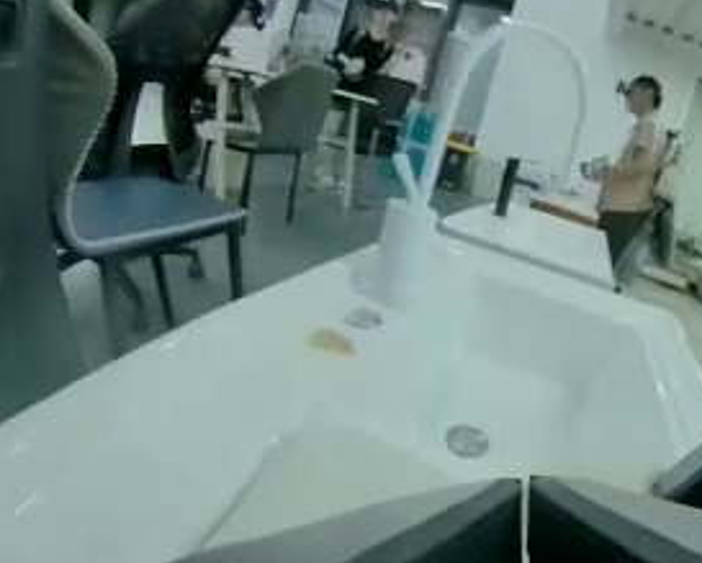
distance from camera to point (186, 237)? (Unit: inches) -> 29.6 in from the camera.
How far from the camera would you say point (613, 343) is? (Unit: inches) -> Close to 19.3 in.
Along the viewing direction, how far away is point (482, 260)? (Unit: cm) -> Approximately 62.4 cm.
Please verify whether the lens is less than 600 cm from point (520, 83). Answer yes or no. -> Yes.
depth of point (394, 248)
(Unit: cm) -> That's 42.1 cm.
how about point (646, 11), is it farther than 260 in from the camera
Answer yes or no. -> No.
